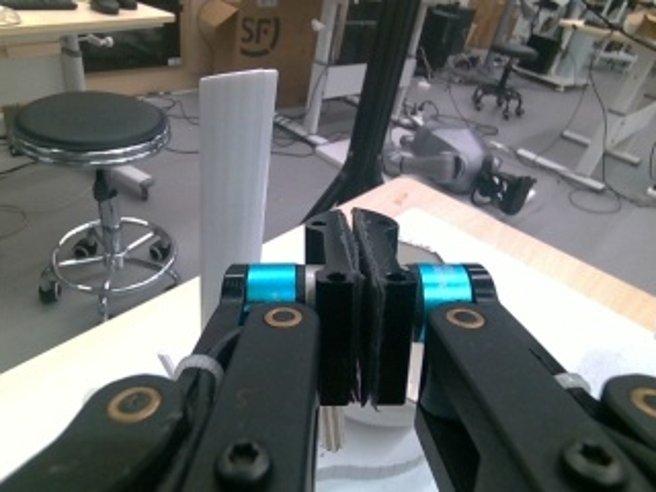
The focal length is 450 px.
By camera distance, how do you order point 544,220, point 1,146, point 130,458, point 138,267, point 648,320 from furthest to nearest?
1. point 544,220
2. point 1,146
3. point 138,267
4. point 648,320
5. point 130,458

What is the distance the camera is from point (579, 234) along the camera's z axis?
2139mm

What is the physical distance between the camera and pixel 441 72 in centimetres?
392.6

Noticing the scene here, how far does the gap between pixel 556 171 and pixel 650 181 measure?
0.713 metres

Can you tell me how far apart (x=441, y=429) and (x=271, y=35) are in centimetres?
251.0

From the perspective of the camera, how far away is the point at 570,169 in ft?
8.971

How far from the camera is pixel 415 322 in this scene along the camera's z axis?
86 millimetres

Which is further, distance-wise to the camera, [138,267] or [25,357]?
[138,267]

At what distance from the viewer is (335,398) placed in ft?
0.294

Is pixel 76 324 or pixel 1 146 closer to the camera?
pixel 76 324

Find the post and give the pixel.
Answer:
(238, 185)

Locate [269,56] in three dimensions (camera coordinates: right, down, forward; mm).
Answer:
(-315, -1015, 2353)

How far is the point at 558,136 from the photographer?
3251mm

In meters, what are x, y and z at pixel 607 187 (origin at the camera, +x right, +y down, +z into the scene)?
(1.622, -0.340, 2.647)

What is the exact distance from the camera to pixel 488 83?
11.788ft

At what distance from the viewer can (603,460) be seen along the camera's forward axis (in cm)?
4.7

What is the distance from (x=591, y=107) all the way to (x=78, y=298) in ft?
13.953

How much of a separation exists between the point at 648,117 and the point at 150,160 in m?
2.931
